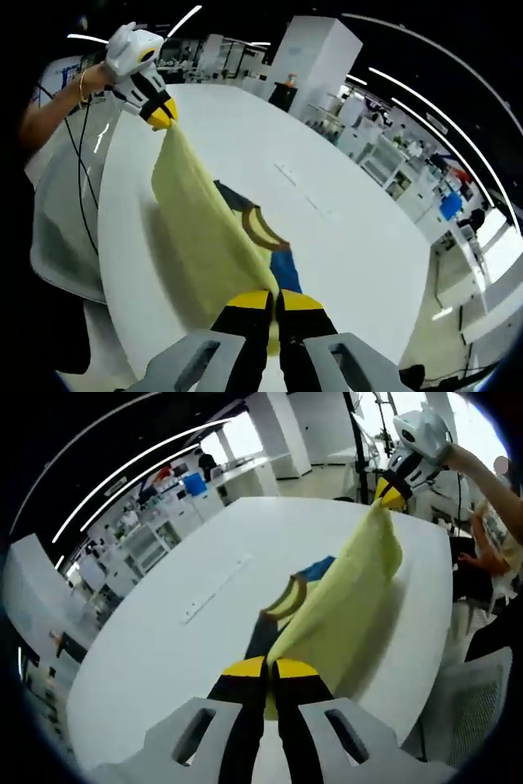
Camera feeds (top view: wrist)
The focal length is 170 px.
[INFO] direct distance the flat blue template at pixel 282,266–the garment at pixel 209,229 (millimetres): 219
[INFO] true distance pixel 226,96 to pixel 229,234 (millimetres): 1381
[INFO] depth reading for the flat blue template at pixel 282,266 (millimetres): 336
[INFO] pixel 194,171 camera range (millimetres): 180
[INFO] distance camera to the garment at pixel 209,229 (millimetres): 156
